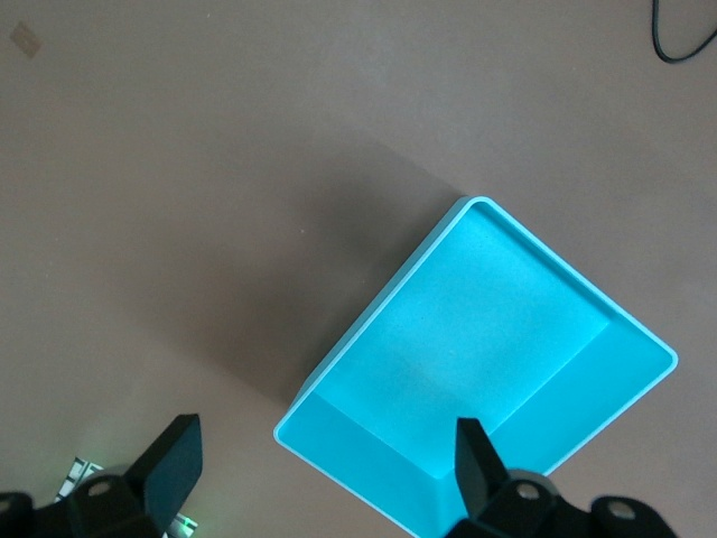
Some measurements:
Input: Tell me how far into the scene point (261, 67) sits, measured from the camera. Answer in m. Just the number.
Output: 0.443
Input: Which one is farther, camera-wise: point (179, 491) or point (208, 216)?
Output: point (208, 216)
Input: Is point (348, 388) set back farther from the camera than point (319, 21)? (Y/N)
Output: Y
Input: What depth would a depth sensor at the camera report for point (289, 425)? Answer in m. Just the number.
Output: 0.471
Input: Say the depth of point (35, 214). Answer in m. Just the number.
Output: 0.514
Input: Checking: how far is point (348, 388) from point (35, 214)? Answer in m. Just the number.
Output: 0.431
